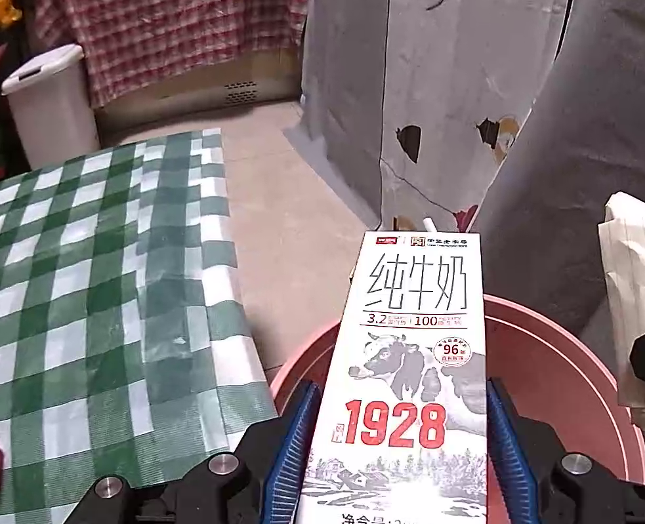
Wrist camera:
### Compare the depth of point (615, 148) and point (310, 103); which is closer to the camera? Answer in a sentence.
Point (615, 148) is in front.

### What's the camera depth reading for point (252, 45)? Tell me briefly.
About 103.5 centimetres from the camera.

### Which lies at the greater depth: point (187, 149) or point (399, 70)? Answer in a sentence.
Point (399, 70) is the farther one.

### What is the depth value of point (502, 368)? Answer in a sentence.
It's roughly 29.8 centimetres from the lens.

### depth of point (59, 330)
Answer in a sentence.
I'd estimate 22.0 centimetres.

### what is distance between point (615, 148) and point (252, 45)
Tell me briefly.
roughly 105.2 centimetres

